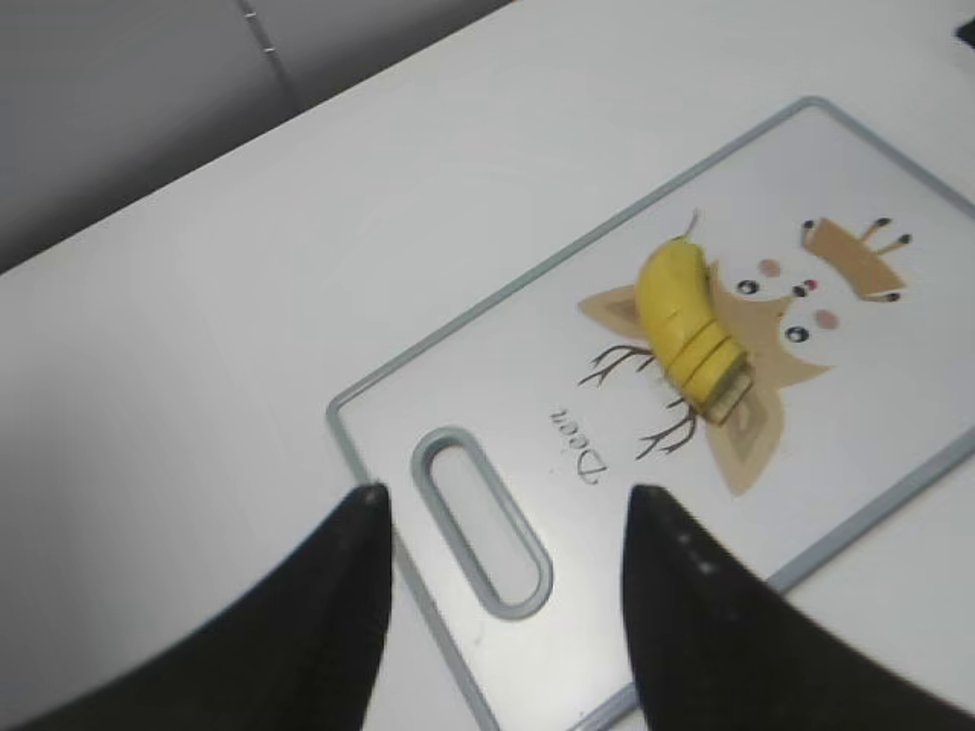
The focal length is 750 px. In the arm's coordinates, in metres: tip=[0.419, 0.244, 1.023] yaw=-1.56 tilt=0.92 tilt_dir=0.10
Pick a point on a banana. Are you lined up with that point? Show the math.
Banana: at (706, 364)
Where the gripper would land if lowered vertically: (563, 715)
Error right in the image ≈ 0.079 m
Error up in the image ≈ 0.150 m
Image right, in the arm's axes = (cos(yaw), sin(yaw)) = (cos(-1.56), sin(-1.56)) = (0.011, -1.000)
Image up, in the arm's axes = (-sin(yaw), cos(yaw)) = (1.000, 0.011)
Move = error right · image right + error up · image up = 0.079 · (0.011, -1.000) + 0.150 · (1.000, 0.011) = (0.151, -0.077) m
New position = tip + move = (0.419, 0.244) + (0.151, -0.077) = (0.570, 0.167) m
Distance to move = √(0.151² + (-0.077)²) = 0.169 m
Lined up (within 0.02 m)? 0.169 ≥ 0.02, so no
